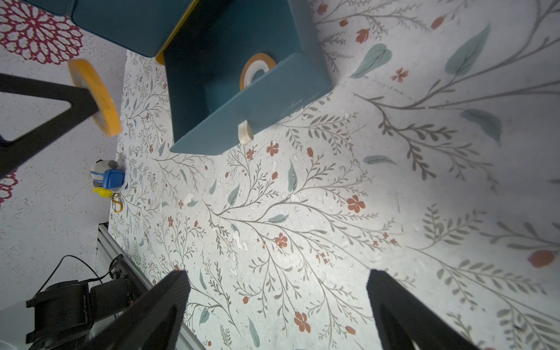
**Question:** Hand placement for shoving the yellow tape roll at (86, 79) toward the gripper: left or right side of it, from the camera's view?
**Answer:** Left

**Question:** Which has fewer pixel columns between it and the image's right edge: the yellow tape roll or the pale tab handle?
**Answer:** The pale tab handle

